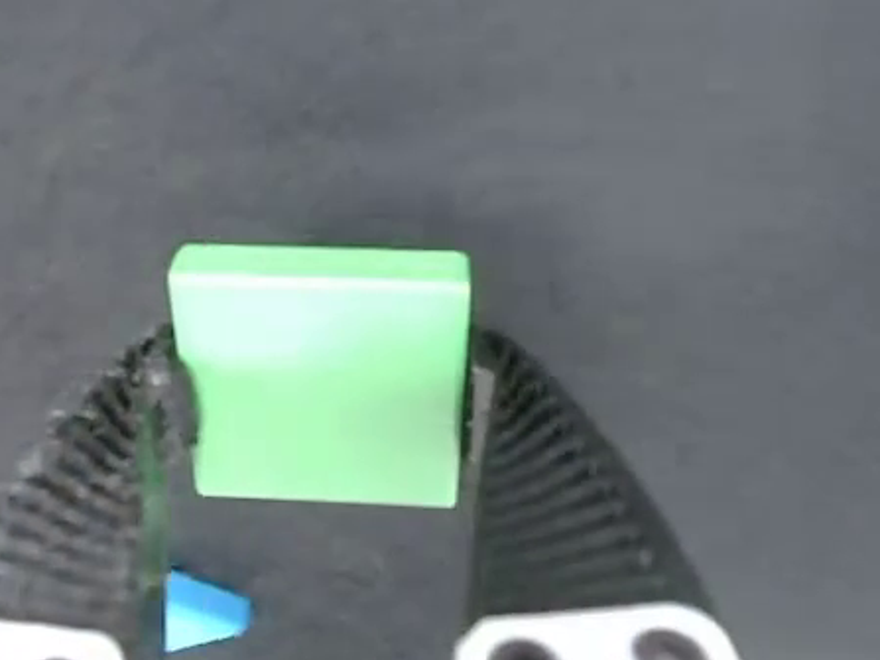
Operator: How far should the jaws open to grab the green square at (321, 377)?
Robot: ~3.8 centimetres
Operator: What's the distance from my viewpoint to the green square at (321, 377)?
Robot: ~12.1 centimetres
